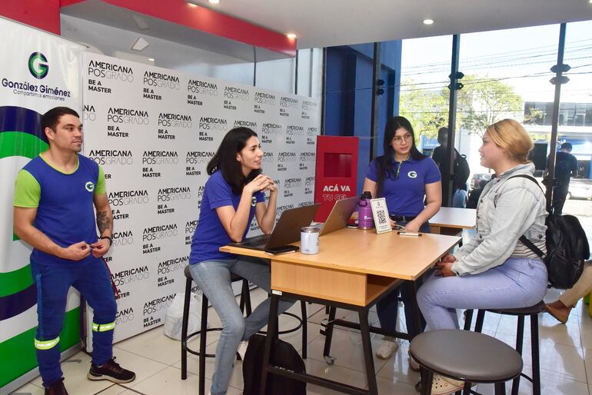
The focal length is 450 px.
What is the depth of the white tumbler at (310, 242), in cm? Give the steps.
Edge pixels: (309, 226), (309, 254)
Actual size ≈ 12.6 cm
Size in the image = 254 − 226 = 28 px
Distance from the camera = focal length × actual size / size in the image = 450 × 12.6 / 28 = 202.5 cm
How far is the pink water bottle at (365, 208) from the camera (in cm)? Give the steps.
Edge pixels: (365, 191), (365, 229)
Actual size ≈ 23.0 cm
Size in the image = 229 − 191 = 38 px
Distance from the camera = focal length × actual size / size in the image = 450 × 23.0 / 38 = 272.4 cm
